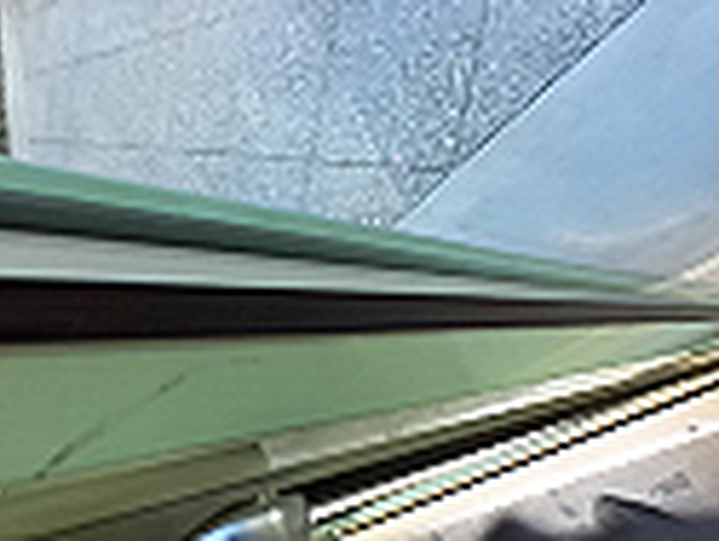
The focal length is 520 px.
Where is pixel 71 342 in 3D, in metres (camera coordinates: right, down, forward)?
(-0.079, 0.020, 0.144)

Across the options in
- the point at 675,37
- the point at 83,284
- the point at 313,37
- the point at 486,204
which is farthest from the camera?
the point at 313,37

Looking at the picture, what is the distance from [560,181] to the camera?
1038 mm

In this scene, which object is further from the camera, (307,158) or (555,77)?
(307,158)

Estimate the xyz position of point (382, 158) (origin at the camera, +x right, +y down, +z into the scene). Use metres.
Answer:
(0.056, -0.275, 1.274)

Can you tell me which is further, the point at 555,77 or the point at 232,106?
the point at 232,106

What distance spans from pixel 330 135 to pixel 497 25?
1.597 ft

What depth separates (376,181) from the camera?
129.3 cm

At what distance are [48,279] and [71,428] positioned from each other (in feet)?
0.173

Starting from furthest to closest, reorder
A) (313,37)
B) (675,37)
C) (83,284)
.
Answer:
(313,37), (675,37), (83,284)

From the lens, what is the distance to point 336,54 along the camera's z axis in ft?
4.326

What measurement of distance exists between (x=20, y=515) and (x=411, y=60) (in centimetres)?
119.1

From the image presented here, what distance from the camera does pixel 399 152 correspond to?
4.092ft

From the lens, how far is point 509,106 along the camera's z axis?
107.2 centimetres

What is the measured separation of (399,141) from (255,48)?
568 mm

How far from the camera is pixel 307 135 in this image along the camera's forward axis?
139.6cm

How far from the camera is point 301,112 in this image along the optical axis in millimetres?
1397

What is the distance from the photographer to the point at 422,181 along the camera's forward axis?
4.030 feet

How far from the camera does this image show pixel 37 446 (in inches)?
6.30

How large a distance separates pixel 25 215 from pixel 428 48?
1148 mm

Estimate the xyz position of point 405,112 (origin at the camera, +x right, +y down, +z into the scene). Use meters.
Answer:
(0.108, -0.371, 1.220)

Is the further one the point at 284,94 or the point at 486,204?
the point at 284,94

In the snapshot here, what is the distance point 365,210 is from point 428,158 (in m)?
0.213
